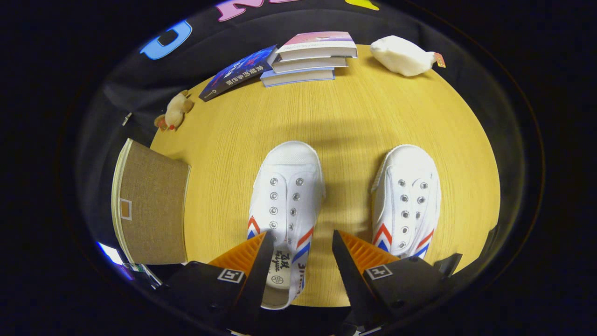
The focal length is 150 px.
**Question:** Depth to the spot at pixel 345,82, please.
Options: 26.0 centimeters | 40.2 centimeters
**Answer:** 26.0 centimeters

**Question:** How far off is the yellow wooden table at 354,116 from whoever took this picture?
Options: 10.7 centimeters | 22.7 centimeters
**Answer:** 22.7 centimeters

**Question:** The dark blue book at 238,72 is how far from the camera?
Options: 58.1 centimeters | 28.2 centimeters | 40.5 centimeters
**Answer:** 28.2 centimeters

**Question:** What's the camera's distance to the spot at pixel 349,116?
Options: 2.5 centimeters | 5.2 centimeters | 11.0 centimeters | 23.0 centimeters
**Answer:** 23.0 centimeters

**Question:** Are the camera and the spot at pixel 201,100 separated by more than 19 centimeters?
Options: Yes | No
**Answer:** Yes

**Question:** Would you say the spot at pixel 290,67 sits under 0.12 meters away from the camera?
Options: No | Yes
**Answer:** No

